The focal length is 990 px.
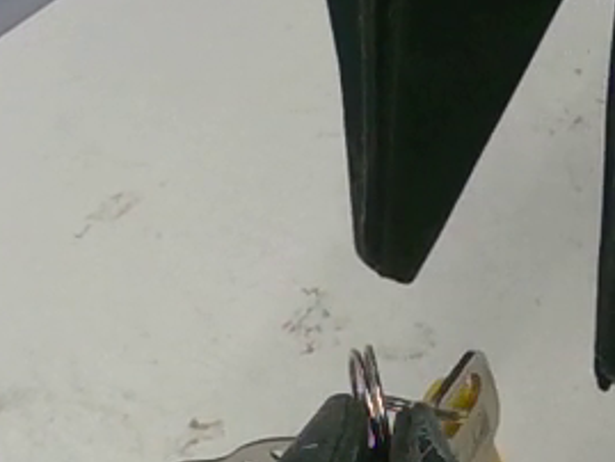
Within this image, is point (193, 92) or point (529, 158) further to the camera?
point (193, 92)

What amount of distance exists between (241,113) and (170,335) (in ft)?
0.52

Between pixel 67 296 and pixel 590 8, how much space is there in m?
0.32

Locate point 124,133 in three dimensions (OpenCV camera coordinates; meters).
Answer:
(-0.099, -0.052, 0.570)

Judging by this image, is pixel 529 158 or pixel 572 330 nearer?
pixel 572 330

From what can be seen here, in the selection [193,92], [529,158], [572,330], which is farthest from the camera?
[193,92]

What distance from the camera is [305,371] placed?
414mm

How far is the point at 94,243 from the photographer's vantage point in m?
0.51

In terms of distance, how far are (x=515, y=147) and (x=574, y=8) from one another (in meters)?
0.12

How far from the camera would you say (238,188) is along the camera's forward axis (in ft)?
1.68

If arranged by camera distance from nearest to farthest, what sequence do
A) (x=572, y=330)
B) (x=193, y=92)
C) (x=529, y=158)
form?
1. (x=572, y=330)
2. (x=529, y=158)
3. (x=193, y=92)

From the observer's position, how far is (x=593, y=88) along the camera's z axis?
19.77 inches

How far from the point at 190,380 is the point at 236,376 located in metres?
0.02

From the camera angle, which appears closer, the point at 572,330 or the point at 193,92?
the point at 572,330

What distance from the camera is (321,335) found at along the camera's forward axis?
16.79 inches

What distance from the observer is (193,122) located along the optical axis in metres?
0.56

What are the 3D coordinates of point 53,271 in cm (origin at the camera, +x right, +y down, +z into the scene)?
(-12.2, 2.1, 49.9)

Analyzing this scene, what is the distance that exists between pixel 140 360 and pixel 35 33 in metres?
0.32

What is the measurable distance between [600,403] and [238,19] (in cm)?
36.2

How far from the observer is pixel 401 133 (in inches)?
7.26

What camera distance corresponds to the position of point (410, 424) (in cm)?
12.7

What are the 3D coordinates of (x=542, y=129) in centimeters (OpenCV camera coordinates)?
(11.9, -5.0, 49.0)

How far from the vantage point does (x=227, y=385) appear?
41.9 cm
